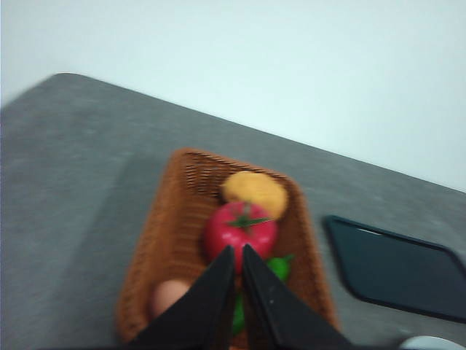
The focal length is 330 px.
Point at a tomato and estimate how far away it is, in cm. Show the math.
Position in the image: (238, 224)
Opposite edges: (209, 220), (270, 250)
Apparent size = √((270 - 209)² + (250 - 220)²) = 68 px
Actual size ≈ 7.6 cm
Distance from the camera = focal length · actual size / apparent size = 330 · 7.6 / 68 = 36.9 cm
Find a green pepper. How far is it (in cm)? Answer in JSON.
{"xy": [279, 265], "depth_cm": 37.3}
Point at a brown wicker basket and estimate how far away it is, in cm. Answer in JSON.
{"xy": [169, 253], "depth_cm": 37.2}
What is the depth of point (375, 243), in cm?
55.0
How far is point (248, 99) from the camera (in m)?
0.742
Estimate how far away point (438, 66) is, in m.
0.709
